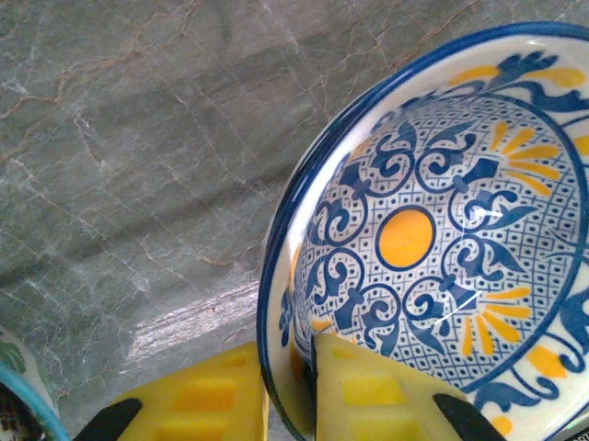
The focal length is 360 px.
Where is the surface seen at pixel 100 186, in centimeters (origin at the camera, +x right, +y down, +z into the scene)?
(-6.5, -1.2, 12.3)

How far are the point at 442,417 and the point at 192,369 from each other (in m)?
0.047

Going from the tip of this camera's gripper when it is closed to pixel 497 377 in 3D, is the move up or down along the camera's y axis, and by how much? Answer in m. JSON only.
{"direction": "down", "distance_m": 0.018}

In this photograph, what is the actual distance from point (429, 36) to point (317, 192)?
11.0 centimetres

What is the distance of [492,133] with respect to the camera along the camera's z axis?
0.109 m

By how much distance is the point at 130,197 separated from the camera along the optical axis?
12.6 cm

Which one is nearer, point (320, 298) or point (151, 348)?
point (320, 298)

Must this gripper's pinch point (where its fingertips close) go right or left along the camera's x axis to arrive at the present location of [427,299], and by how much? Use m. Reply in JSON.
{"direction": "right", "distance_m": 0.049}

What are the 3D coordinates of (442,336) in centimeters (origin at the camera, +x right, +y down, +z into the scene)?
(5.5, 4.2, 13.0)

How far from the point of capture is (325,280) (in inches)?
4.59

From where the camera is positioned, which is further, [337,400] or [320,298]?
[320,298]

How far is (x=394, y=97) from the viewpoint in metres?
0.070

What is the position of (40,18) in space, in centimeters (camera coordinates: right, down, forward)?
(-7.5, -6.1, 10.8)

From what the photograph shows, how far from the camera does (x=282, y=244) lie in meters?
0.070

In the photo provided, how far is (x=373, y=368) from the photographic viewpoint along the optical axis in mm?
72

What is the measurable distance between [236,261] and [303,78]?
0.241ft

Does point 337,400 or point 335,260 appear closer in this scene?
point 337,400

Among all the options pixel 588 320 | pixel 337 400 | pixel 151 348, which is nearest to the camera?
pixel 337 400

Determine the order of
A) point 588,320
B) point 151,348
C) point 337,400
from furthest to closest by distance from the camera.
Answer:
point 151,348 > point 588,320 > point 337,400

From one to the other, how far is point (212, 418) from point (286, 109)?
106 mm

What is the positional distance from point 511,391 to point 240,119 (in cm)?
13.1

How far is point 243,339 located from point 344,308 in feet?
0.167

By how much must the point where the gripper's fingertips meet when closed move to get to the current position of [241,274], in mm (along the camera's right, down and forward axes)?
(-20, -14, 50)

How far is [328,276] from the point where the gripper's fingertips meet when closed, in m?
0.031

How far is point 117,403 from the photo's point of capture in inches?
2.42

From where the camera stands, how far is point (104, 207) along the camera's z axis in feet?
0.409

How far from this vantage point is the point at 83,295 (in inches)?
5.09
